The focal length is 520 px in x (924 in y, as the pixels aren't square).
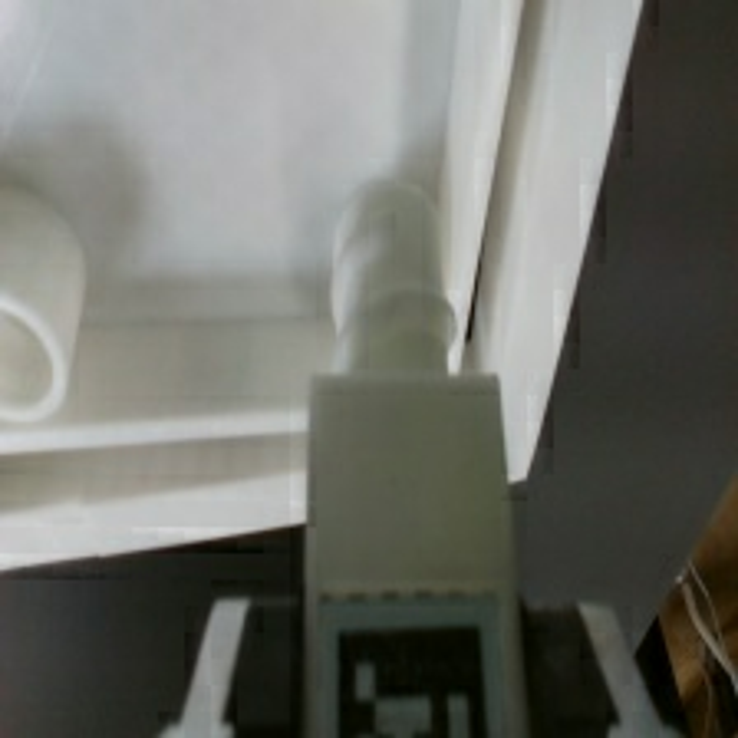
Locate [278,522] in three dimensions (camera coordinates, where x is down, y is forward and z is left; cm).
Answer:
(3.5, 20.5, 3.8)

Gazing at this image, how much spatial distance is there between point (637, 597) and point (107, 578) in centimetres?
33.1

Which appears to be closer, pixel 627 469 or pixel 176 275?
pixel 176 275

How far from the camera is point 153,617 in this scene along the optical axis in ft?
0.963

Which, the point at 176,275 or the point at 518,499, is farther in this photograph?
the point at 518,499

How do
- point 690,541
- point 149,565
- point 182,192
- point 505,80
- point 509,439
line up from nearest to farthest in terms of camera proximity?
point 505,80
point 182,192
point 509,439
point 149,565
point 690,541

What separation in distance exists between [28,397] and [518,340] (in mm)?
161

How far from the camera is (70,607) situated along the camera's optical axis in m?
0.279

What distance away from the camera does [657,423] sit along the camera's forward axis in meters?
0.265

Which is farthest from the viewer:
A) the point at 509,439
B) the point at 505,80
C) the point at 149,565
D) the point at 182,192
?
the point at 149,565

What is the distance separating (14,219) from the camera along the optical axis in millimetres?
157

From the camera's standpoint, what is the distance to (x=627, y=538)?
0.317m

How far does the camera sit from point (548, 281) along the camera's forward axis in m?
0.170

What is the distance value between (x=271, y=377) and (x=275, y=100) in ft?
0.190

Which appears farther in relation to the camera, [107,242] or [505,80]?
[107,242]

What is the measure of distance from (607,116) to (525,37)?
0.026m

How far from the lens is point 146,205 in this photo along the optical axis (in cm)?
17.1

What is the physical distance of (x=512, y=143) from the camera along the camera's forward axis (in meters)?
0.152

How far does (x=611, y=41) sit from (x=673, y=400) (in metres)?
0.161

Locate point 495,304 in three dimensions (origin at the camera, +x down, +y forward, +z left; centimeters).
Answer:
(-1.1, 17.5, -4.1)

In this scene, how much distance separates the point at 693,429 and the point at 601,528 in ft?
0.198

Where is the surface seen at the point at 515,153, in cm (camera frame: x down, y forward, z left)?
(-3.4, 15.1, -4.1)

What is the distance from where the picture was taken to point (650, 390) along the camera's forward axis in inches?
9.90
